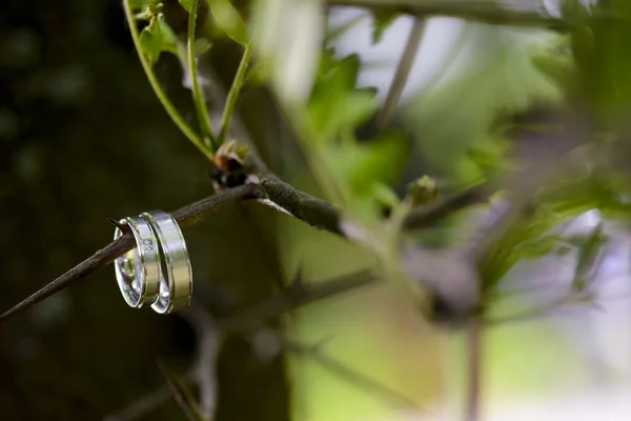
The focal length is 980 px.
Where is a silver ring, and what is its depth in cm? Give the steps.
Location: (171, 263)
Endpoints: (162, 211), (178, 309)
Apparent size = √((178 − 162)² + (309 − 211)²) = 99 px
True size ≈ 2.0 cm
Depth = focal length × true size / apparent size = 980 × 2.0 / 99 = 19.8 cm
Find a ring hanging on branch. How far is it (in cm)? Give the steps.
Location: (155, 263)
Endpoints: (147, 212), (163, 314)
Apparent size = √((163 − 147)² + (314 − 212)²) = 103 px
True size ≈ 2.1 cm
Depth = focal length × true size / apparent size = 980 × 2.1 / 103 = 20.0 cm
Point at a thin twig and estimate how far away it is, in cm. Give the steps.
Location: (402, 72)
Endpoints: (381, 127), (422, 18)
Apparent size = √((422 − 381)² + (127 − 18)²) = 116 px
True size ≈ 3.2 cm
Depth = focal length × true size / apparent size = 980 × 3.2 / 116 = 27.0 cm
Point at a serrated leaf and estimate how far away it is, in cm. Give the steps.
Location: (339, 100)
Endpoints: (330, 141), (348, 56)
Apparent size = √((348 − 330)² + (141 − 56)²) = 87 px
True size ≈ 2.1 cm
Depth = focal length × true size / apparent size = 980 × 2.1 / 87 = 23.7 cm
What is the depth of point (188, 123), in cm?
24.2
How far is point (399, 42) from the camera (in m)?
0.28
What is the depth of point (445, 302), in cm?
16.5
